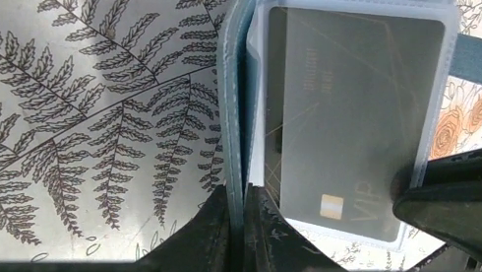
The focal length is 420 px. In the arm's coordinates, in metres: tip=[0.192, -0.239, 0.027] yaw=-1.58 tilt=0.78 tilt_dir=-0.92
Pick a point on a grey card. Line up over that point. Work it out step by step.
Grey card: at (353, 61)
Where the gripper would land: (210, 174)
Offset right in the picture ≈ 0.025 m
Offset up in the picture ≈ 0.049 m
Picture right, in the arm's axes = (cos(yaw), sin(yaw)) = (cos(-1.58), sin(-1.58)) = (-0.009, -1.000)
Picture up, in the arm's axes = (-sin(yaw), cos(yaw)) = (1.000, -0.009)
Move = offset right × picture right + offset up × picture up = 0.025 × (-0.009, -1.000) + 0.049 × (1.000, -0.009) = (0.049, -0.025) m
New position = tip + move = (0.192, -0.239) + (0.049, -0.025) = (0.241, -0.264) m
Distance to move = √(0.049² + (-0.025)²) = 0.055 m
Lined up before moving (within 0.02 m)? 0.055 ≥ 0.02, so no
